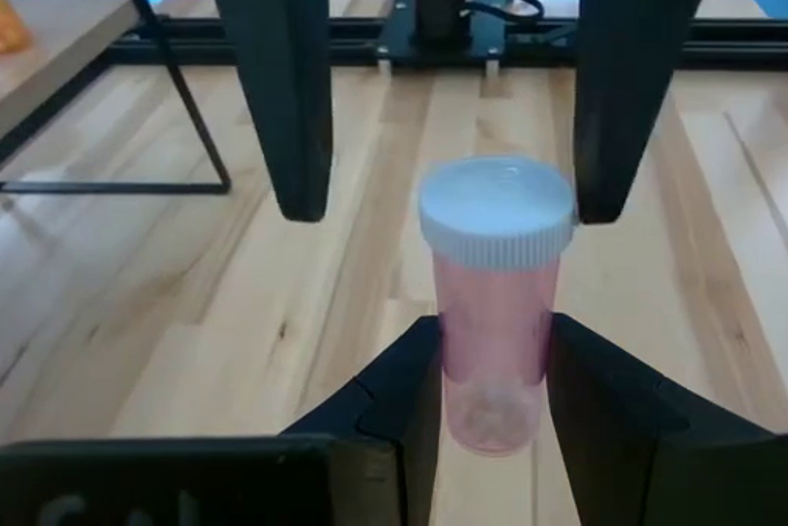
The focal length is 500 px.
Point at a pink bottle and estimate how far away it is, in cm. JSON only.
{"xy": [495, 200], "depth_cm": 8.9}
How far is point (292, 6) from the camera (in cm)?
7.7
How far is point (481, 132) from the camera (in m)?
0.437
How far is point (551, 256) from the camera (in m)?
0.086
